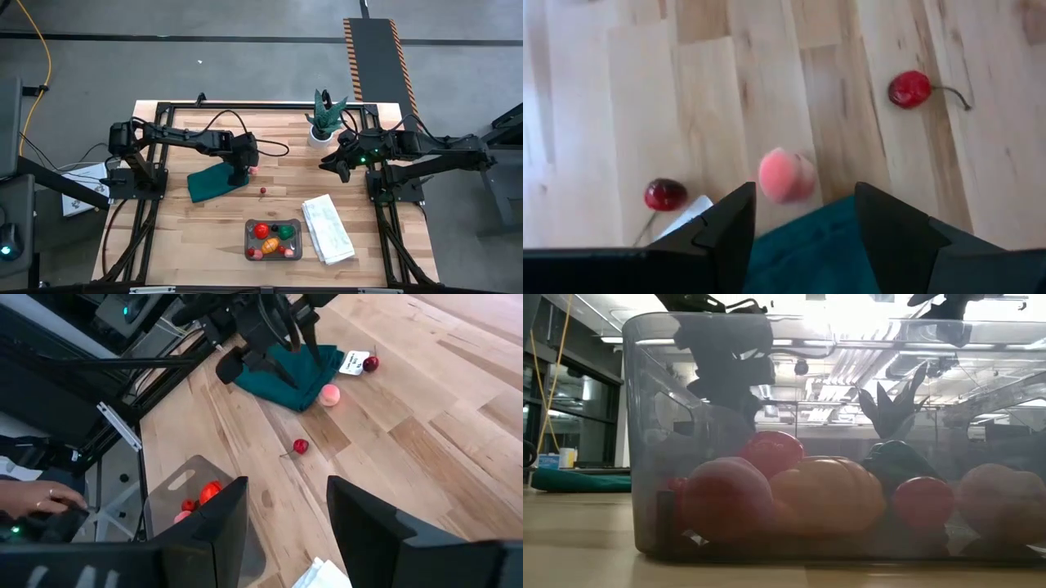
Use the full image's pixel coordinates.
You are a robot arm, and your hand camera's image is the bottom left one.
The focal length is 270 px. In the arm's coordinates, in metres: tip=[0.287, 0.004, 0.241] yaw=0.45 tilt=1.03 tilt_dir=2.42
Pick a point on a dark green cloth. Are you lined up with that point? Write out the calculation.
Dark green cloth: at (273, 387)
Going straight down, the gripper lands at: (401, 560)
Gap right in the image ~ -0.146 m
Gap up in the image ~ 0.305 m
Image right, in the arm's axes = (cos(yaw), sin(yaw)) = (cos(0.45), sin(0.45)) = (0.900, 0.435)
Image up, in the arm's axes = (-sin(yaw), cos(yaw)) = (-0.435, 0.900)
Move = gap right * image right + gap up * image up = -0.146 * (0.900, 0.435) + 0.305 * (-0.435, 0.900) = (-0.264, 0.211) m
Target = tip + move = (0.287, 0.004) + (-0.264, 0.211) = (0.023, 0.215) m
Length of the move = sqrt((-0.264)**2 + 0.211**2) = 0.338 m
Lined up (within 0.02 m)? 0.338 >= 0.02, so no
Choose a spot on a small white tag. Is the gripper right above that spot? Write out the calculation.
Small white tag: at (353, 361)
Going straight down, the gripper lands at: (401, 560)
Gap right in the image ~ 0.002 m
Gap up in the image ~ 0.299 m
Image right, in the arm's axes = (cos(yaw), sin(yaw)) = (cos(0.45), sin(0.45)) = (0.900, 0.435)
Image up, in the arm's axes = (-sin(yaw), cos(yaw)) = (-0.435, 0.900)
Move = gap right * image right + gap up * image up = 0.002 * (0.900, 0.435) + 0.299 * (-0.435, 0.900) = (-0.128, 0.270) m
Target = tip + move = (0.287, 0.004) + (-0.128, 0.270) = (0.159, 0.274) m
Length of the move = sqrt((-0.128)**2 + 0.270**2) = 0.299 m
Lined up (within 0.02 m)? 0.299 >= 0.02, so no
